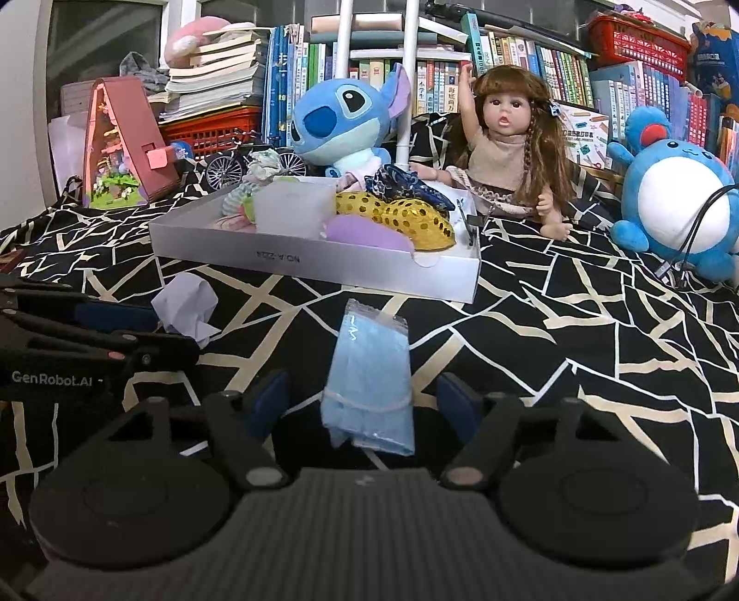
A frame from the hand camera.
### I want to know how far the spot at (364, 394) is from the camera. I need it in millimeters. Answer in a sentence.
I'd say 128 millimetres.

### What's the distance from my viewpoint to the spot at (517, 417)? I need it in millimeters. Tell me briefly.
Depth: 76 millimetres.

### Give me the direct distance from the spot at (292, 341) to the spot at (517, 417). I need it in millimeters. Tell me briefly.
About 145 millimetres apart.

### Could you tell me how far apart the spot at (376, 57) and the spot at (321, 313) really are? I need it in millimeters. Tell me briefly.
Somewhere around 475 millimetres.

